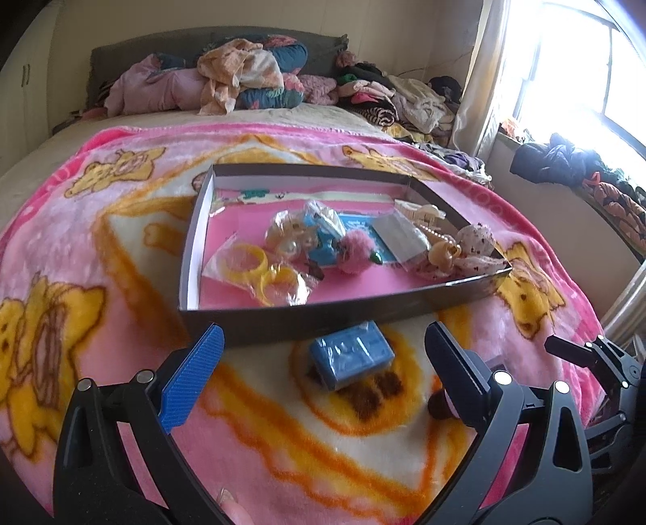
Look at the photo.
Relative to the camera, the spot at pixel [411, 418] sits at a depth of 5.2 inches.
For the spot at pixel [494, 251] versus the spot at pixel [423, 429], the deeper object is the spot at pixel [494, 251].
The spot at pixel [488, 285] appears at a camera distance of 8.1 inches.
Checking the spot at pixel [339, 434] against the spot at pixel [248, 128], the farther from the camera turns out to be the spot at pixel [248, 128].
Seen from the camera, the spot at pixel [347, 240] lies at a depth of 7.9 inches.
